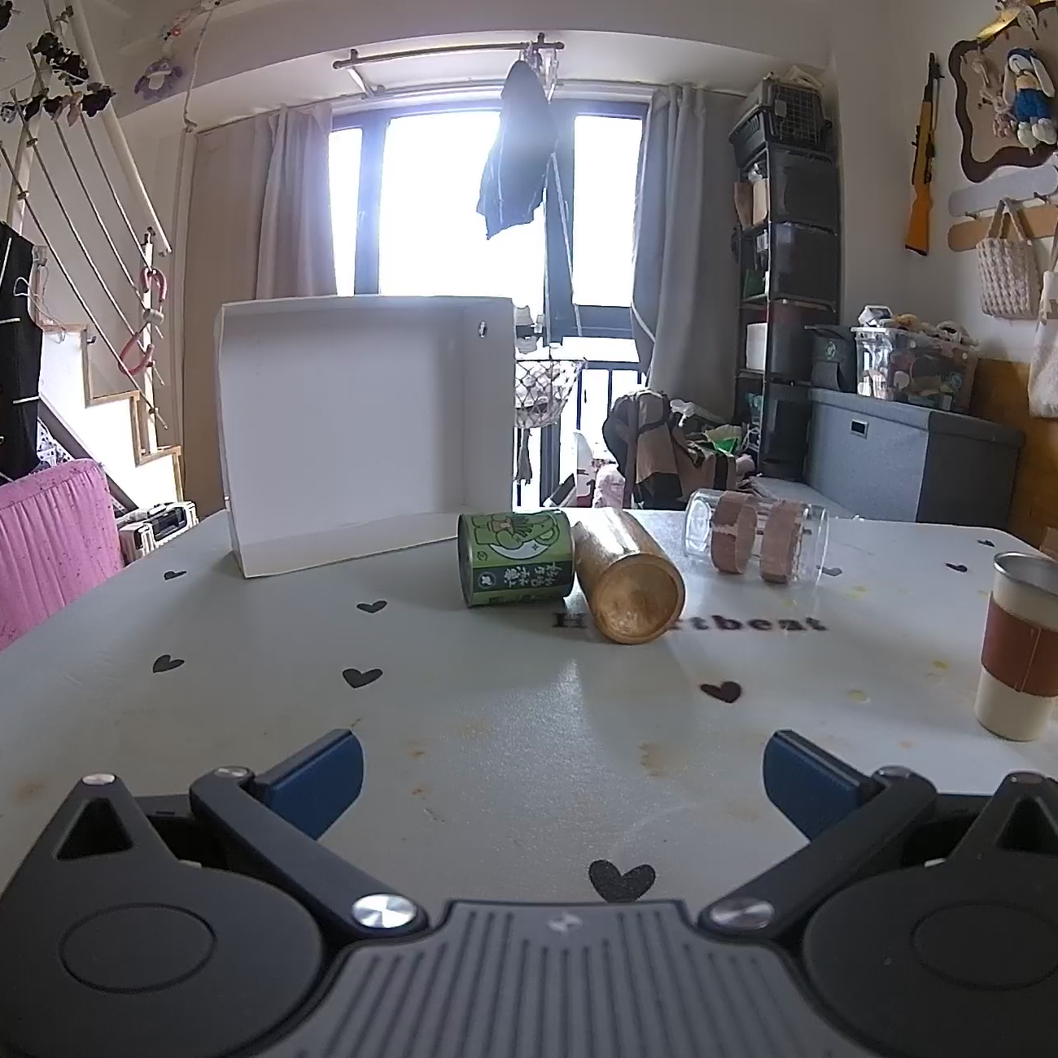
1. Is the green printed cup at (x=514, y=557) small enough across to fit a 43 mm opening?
no
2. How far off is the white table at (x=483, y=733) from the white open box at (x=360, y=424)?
465 mm
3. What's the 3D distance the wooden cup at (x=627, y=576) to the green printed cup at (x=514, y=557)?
91 mm
